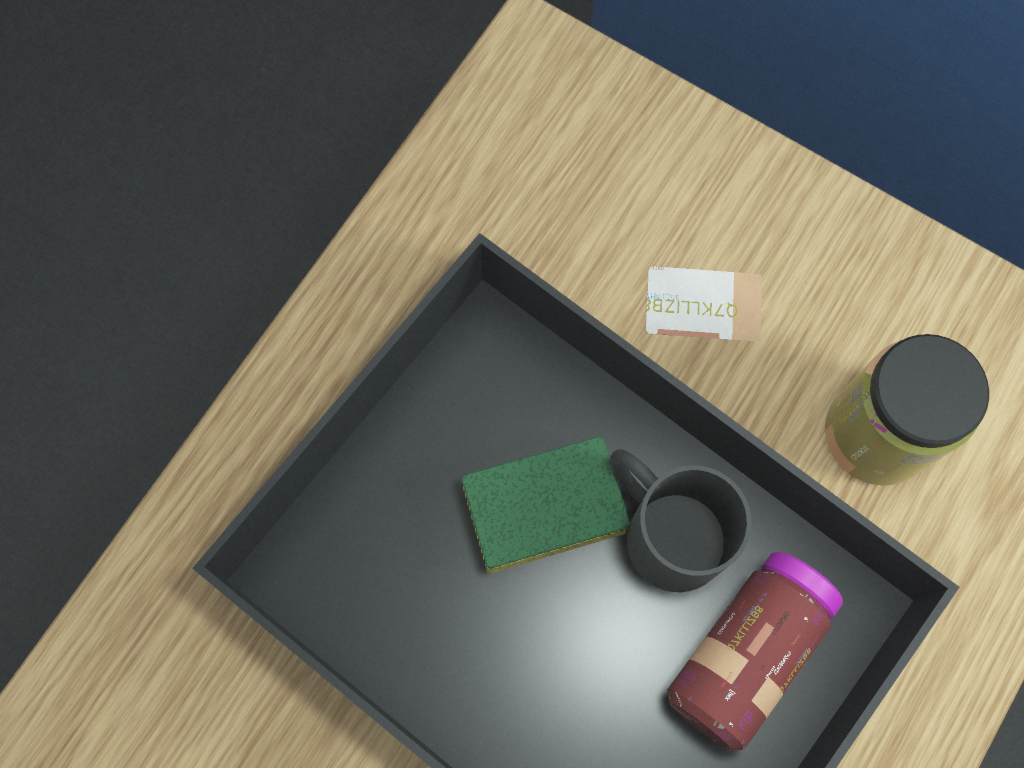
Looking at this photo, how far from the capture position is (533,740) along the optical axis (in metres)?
0.859

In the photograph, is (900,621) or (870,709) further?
(900,621)

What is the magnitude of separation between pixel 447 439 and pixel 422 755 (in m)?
0.232

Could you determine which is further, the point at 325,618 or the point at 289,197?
the point at 289,197

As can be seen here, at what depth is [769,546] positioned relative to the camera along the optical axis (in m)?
0.897

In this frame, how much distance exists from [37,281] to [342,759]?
1.030 m

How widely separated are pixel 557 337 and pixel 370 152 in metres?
0.858

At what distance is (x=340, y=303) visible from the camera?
94.8 centimetres

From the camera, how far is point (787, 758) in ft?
2.813

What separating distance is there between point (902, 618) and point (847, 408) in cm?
15.5

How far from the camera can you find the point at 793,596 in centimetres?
82.6

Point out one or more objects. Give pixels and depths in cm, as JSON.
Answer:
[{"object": "card", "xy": [704, 304], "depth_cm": 94.9}, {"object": "mug", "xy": [682, 523], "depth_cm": 89.6}]

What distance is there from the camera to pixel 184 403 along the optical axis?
5.306ft

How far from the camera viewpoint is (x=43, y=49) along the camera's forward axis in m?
1.756

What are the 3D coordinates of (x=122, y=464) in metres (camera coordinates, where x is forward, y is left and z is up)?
(1.595, 0.494, -0.102)

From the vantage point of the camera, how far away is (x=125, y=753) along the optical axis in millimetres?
858

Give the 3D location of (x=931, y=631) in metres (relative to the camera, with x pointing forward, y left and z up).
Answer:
(0.884, -0.295, -0.174)
